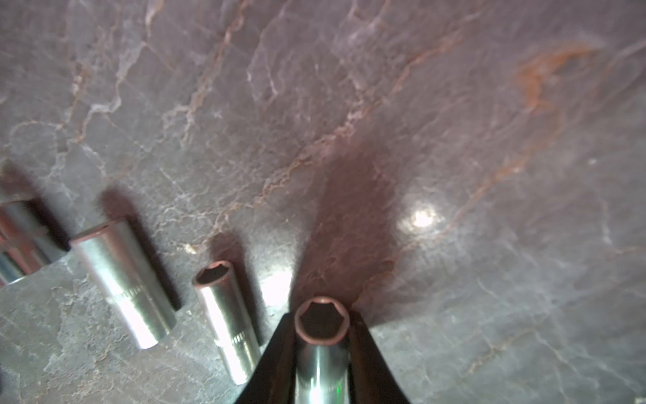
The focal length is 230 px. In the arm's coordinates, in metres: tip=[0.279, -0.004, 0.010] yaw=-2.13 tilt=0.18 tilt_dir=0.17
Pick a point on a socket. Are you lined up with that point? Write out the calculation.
Socket: at (321, 368)
Going straight down, the gripper lands at: (320, 328)
Offset right in the picture ≈ 0.002 m
Offset up in the picture ≈ 0.004 m
Picture right, in the arm's axes = (cos(yaw), sin(yaw)) = (cos(-2.13), sin(-2.13)) = (-0.531, -0.848)
Picture up, in the arm's axes = (-sin(yaw), cos(yaw)) = (0.848, -0.531)
Move = offset right × picture right + offset up × picture up = 0.002 × (-0.531, -0.848) + 0.004 × (0.848, -0.531) = (0.002, -0.004) m
New position = tip + move = (0.279, -0.004) + (0.002, -0.004) = (0.281, -0.008) m
Distance to move = √(0.002² + (-0.004)²) = 0.004 m
Lined up (within 0.02 m)? 0.004 < 0.02, so yes
